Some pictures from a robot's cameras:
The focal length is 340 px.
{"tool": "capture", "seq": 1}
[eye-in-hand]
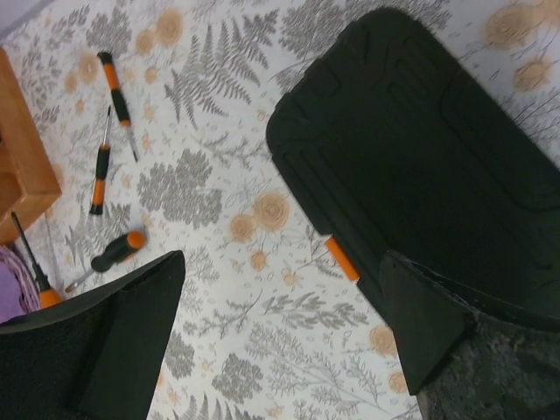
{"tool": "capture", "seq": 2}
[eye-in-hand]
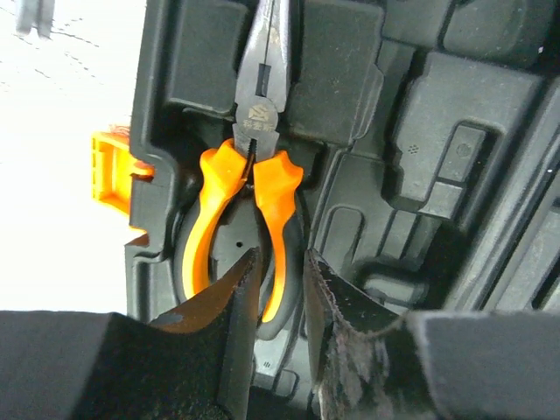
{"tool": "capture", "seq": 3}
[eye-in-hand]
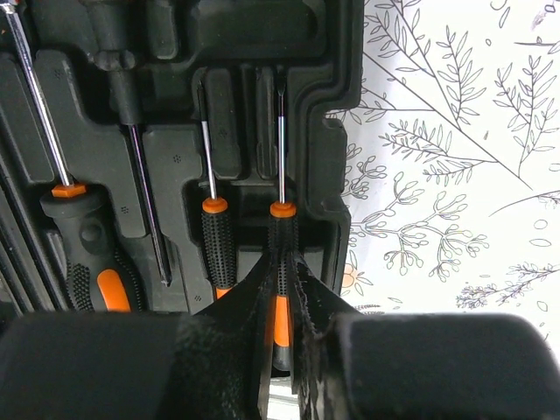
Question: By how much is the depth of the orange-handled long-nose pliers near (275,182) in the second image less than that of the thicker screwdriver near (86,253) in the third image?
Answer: 2.6 cm

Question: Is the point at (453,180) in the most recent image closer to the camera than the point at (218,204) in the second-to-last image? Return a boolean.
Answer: False

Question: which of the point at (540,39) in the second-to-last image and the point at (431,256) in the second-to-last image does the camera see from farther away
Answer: The point at (431,256) in the second-to-last image

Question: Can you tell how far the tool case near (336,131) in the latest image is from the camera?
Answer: Around 12.2 cm

